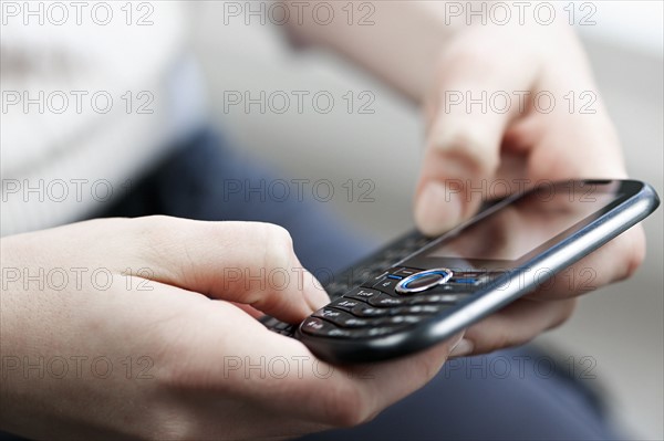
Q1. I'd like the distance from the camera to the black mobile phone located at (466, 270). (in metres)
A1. About 0.305 m

